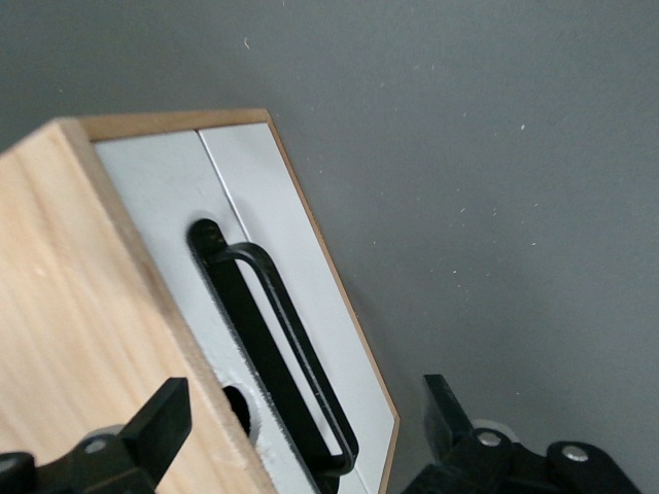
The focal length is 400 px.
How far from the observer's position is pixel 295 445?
247 millimetres

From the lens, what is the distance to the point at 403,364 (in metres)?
0.407

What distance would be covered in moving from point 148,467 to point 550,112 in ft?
1.080

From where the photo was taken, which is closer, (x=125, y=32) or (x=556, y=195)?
(x=556, y=195)

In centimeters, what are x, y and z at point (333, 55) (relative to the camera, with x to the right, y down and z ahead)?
(0.0, -16.2, 32.8)

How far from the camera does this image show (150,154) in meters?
0.213

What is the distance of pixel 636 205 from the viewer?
30.2 cm

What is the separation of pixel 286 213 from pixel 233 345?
0.135m

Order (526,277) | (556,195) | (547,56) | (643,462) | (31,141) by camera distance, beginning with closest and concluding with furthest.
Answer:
(31,141) < (547,56) < (556,195) < (526,277) < (643,462)

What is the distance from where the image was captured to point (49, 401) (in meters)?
0.238

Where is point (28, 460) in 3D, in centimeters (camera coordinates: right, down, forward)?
(-7.9, 5.4, 10.3)

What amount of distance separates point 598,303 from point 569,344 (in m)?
0.045

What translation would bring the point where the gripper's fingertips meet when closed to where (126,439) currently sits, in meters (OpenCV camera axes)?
(-0.049, -0.008, -0.050)

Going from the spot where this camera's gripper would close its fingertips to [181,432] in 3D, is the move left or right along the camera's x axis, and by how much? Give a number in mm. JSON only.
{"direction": "left", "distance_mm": 45}

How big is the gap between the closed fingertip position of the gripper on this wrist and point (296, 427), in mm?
102

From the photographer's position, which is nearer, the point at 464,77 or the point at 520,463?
the point at 520,463

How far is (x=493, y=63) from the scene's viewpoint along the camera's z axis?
0.297 meters

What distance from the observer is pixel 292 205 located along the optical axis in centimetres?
34.5

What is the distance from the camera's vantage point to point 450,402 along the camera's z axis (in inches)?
5.01

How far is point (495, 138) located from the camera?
31.4cm

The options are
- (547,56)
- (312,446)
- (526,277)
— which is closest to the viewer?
(312,446)

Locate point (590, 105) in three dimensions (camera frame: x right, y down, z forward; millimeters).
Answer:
(188, -107, 288)

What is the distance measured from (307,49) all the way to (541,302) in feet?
0.967

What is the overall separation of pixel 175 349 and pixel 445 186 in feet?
0.810

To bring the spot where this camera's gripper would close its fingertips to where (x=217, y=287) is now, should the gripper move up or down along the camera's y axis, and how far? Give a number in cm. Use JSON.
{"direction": "up", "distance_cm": 4.2}

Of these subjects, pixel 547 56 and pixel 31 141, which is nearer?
pixel 31 141

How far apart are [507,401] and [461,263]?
15.1 centimetres
